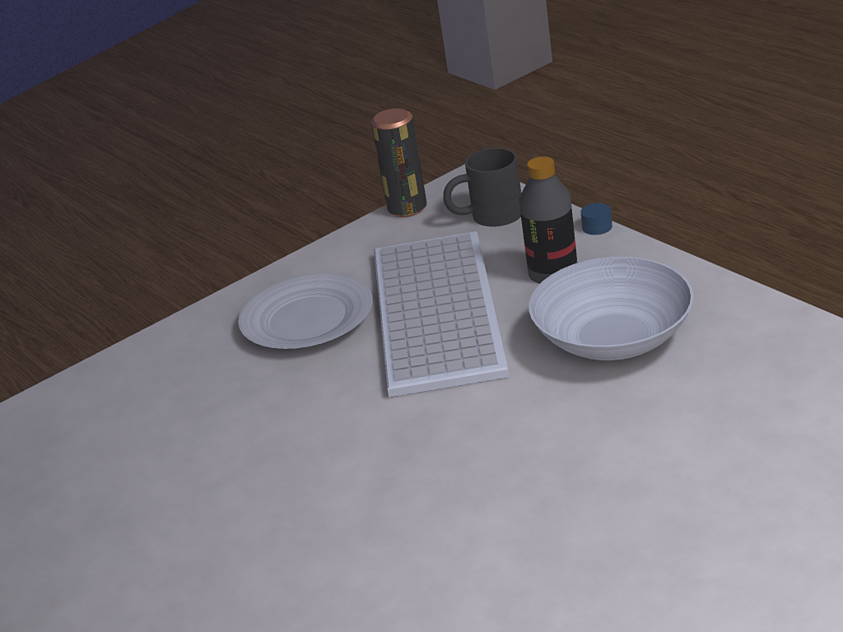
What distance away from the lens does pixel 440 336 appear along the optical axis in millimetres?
1561

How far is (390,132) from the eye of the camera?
69.27 inches

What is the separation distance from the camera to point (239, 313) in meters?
1.66

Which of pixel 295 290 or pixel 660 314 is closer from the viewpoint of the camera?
pixel 660 314

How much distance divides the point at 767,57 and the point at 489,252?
263.7 centimetres

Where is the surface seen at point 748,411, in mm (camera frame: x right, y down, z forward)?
(324, 95, 1393)

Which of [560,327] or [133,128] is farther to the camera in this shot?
[133,128]

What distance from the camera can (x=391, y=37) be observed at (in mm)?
4663

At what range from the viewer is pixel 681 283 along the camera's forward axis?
5.003 ft

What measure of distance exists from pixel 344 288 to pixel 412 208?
7.52 inches

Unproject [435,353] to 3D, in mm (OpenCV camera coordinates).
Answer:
(15, 41, 1532)

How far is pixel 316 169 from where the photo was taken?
12.896 feet

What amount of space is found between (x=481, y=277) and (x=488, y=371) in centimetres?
18.9

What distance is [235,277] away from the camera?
349.4 centimetres

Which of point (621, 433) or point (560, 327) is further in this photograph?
point (560, 327)

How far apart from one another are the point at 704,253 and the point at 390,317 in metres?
1.80

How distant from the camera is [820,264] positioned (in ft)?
10.34
